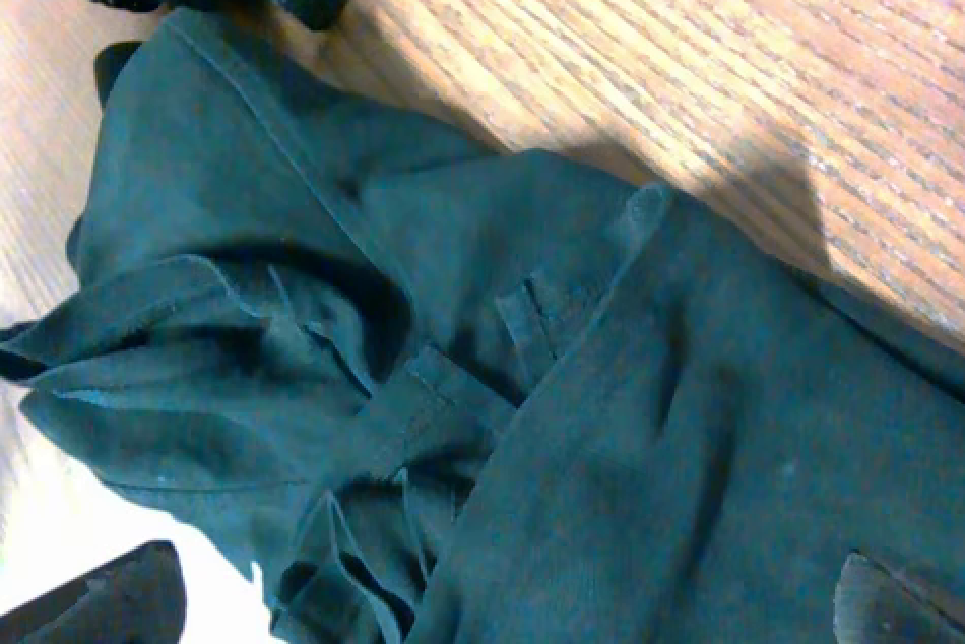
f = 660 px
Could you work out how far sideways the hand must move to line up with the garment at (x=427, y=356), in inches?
My estimate is 1.1 inches left.
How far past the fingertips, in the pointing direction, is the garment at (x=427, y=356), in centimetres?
12.1 centimetres along the approach axis.
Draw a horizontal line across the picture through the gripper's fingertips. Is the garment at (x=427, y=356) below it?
No.
